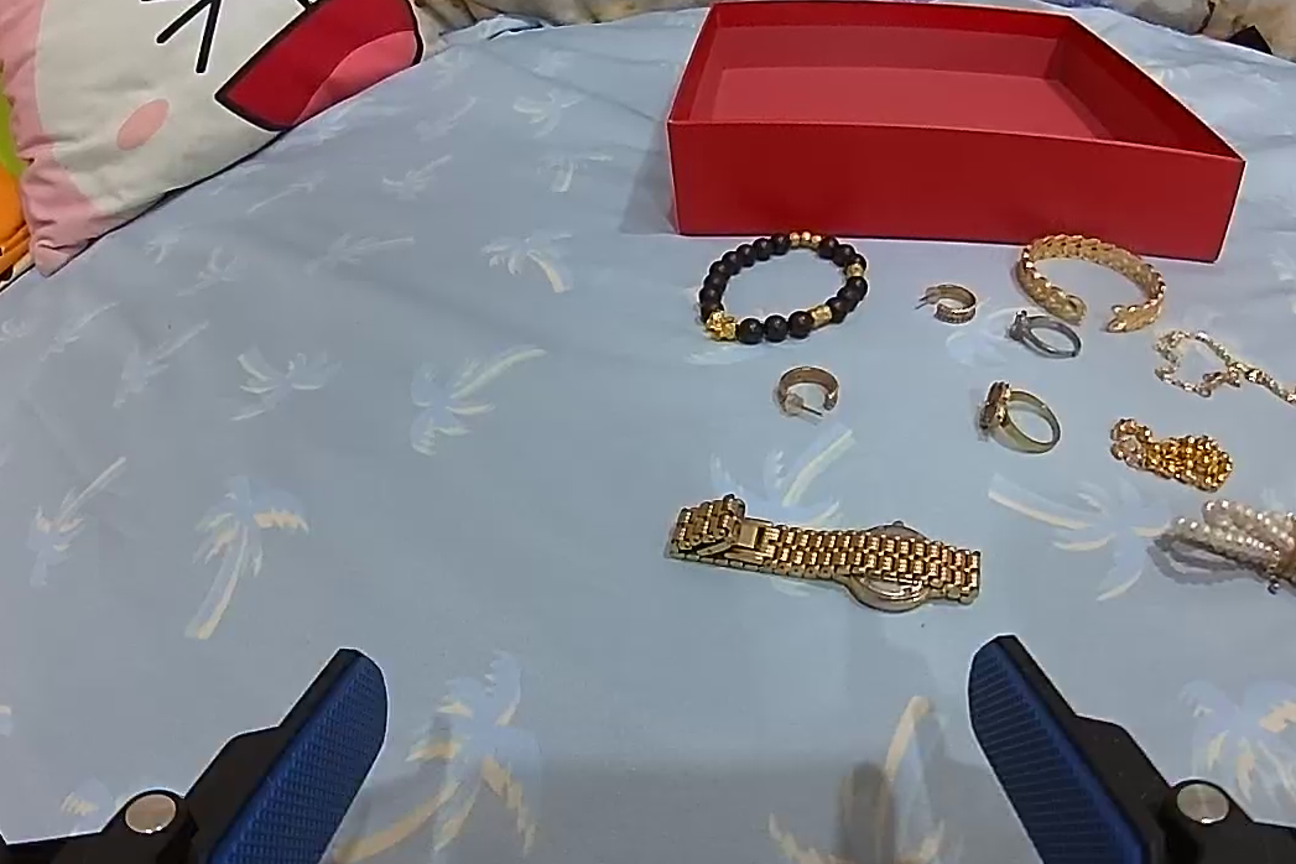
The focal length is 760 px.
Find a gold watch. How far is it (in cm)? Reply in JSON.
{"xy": [825, 553], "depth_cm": 17.1}
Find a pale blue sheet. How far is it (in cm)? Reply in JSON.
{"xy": [202, 421], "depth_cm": 23.4}
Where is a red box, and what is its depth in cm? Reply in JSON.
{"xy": [942, 192], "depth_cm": 27.0}
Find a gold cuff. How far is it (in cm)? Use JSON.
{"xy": [1091, 281], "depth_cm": 25.8}
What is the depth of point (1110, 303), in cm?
24.7
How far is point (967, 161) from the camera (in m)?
0.258
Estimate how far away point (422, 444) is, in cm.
21.5
